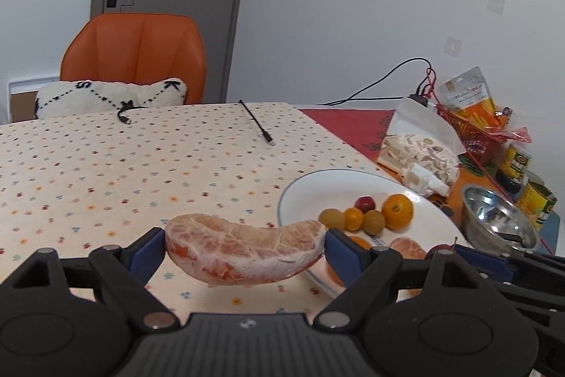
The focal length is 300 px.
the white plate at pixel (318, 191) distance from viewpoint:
31.6 centimeters.
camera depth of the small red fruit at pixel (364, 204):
31.1 centimeters.
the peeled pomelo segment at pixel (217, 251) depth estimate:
12.8 centimeters.
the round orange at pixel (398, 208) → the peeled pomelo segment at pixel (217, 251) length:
23.9 centimeters.
